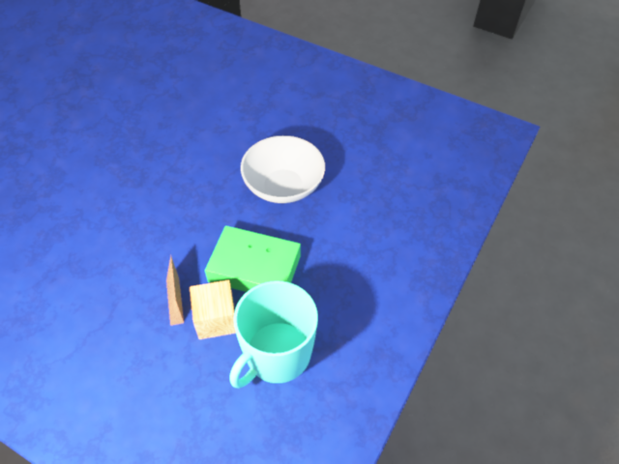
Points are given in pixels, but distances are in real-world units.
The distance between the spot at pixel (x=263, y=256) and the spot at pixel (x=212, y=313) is 11.7 centimeters.
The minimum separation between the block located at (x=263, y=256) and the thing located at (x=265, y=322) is 3.0 centimeters.
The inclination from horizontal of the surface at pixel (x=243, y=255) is 0 degrees.
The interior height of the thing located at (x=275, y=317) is 9.3 centimeters.
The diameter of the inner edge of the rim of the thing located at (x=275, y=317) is 9.1 centimeters.
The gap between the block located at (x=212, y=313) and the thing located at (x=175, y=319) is 1.8 centimeters.
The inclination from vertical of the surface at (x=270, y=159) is 45 degrees.
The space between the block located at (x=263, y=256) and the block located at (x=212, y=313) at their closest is 1.6 centimeters.
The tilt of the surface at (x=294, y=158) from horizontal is 45 degrees.
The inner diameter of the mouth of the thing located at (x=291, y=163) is 12.2 centimeters.
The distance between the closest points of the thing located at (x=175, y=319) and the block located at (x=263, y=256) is 3.9 centimeters.
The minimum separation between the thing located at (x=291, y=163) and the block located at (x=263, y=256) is 5.8 centimeters.
